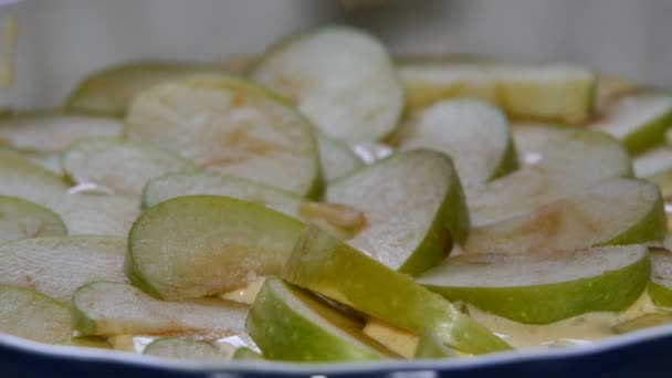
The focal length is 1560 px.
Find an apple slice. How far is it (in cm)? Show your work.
Pixel: (544, 282)
Endpoints: (422, 284), (648, 277)
Span in the image = √((648 - 422)² + (284 - 277)²) = 226 px
Actual span ≈ 5.8 cm
Depth = focal length × actual span / span in the image = 1560 × 5.8 / 226 = 40.0 cm
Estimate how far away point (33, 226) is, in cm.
44.6
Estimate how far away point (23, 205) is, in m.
0.454
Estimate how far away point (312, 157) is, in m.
0.483
